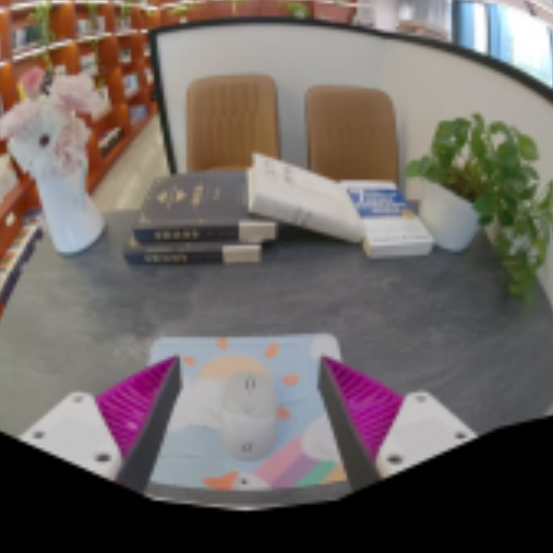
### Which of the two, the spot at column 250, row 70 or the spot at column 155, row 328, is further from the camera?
the spot at column 250, row 70

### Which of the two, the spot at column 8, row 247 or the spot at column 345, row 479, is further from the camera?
the spot at column 8, row 247

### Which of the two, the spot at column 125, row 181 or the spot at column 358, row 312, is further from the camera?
the spot at column 125, row 181

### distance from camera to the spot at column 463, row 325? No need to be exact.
~40 cm

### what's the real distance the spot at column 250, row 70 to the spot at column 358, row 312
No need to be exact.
~121 cm

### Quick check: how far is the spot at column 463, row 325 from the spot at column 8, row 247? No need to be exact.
~221 cm

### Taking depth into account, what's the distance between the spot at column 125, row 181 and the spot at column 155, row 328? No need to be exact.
~234 cm

